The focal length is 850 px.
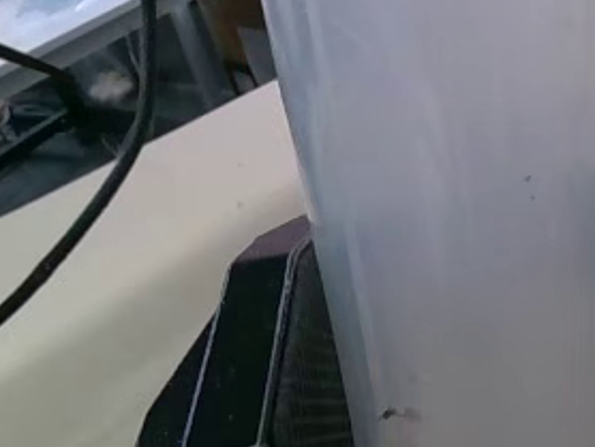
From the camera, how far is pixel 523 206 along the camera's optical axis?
0.07 m

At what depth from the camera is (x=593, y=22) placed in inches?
2.87

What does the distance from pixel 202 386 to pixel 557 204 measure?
35 mm

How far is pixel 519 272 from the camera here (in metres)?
0.08

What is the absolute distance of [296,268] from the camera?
0.08 metres

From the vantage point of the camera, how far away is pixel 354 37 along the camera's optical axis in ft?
0.25

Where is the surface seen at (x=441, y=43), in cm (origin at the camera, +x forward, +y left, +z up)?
(7.3, -1.3, 1.6)

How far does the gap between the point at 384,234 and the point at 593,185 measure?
20 millimetres

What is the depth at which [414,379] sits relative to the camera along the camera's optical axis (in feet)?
0.27

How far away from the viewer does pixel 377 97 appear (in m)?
0.08

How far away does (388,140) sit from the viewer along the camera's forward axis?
0.250ft

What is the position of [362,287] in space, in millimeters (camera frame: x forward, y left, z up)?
(81, -6, -6)

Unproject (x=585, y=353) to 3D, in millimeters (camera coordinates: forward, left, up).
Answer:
(79, -28, -13)

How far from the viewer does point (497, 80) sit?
2.85 inches
